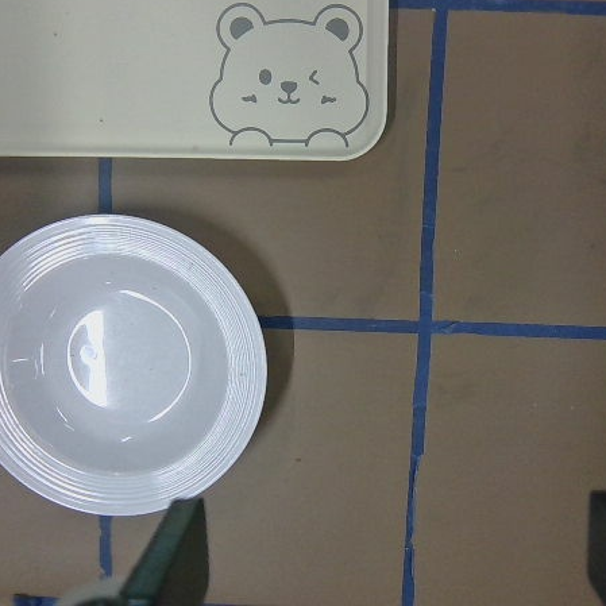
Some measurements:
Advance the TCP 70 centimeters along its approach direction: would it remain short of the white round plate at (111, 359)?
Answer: No.
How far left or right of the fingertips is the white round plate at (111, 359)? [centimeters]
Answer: Roughly 19.2 centimeters left for the white round plate at (111, 359).
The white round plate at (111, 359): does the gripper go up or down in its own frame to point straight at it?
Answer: In the gripper's frame, pointing straight at the white round plate at (111, 359) requires the gripper to move down.
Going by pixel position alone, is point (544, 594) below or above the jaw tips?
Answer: In the frame, point (544, 594) is below the jaw tips.
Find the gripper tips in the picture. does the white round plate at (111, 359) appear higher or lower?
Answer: In the picture, the white round plate at (111, 359) appears higher than the gripper tips.
